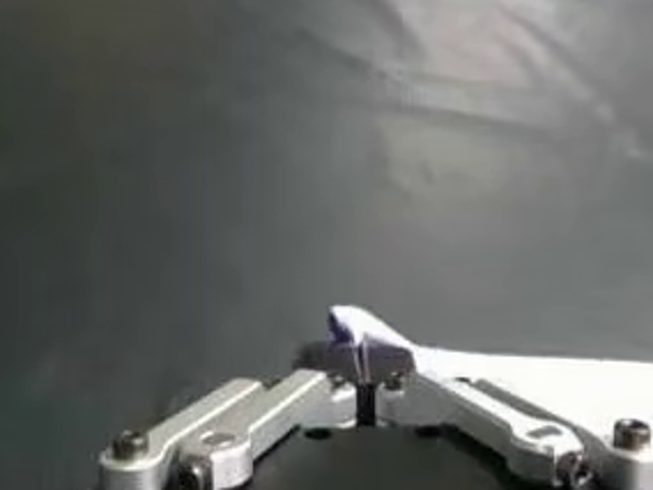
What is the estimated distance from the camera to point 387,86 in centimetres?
36.0

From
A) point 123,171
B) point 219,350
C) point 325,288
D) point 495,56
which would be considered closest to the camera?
point 219,350

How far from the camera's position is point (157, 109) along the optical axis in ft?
1.047

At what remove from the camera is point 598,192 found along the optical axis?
1.063ft

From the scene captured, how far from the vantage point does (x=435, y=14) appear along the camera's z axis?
42.4 centimetres

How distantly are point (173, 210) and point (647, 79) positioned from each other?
0.909 ft

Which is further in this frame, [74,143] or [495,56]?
[495,56]

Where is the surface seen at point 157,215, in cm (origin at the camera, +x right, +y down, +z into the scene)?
(-6.1, -1.1, 27.4)

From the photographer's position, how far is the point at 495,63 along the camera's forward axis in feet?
1.292

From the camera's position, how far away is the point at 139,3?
383mm

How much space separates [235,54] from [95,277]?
156 mm

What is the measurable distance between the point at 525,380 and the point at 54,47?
0.252 m

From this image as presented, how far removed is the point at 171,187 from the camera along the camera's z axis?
0.285m

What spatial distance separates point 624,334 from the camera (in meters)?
0.265

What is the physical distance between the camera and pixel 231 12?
15.40 inches

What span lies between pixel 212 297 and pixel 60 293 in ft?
0.157

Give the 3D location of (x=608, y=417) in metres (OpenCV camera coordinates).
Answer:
(0.093, 0.057, 0.255)

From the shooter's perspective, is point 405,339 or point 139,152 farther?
point 139,152

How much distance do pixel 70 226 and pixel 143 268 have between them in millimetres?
32

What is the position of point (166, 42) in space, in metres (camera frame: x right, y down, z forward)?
(-0.077, -0.098, 0.359)

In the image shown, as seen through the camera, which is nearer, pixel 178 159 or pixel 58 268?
pixel 58 268

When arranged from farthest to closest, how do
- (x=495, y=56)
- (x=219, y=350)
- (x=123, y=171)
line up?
(x=495, y=56) > (x=123, y=171) > (x=219, y=350)

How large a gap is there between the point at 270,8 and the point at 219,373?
0.238 metres
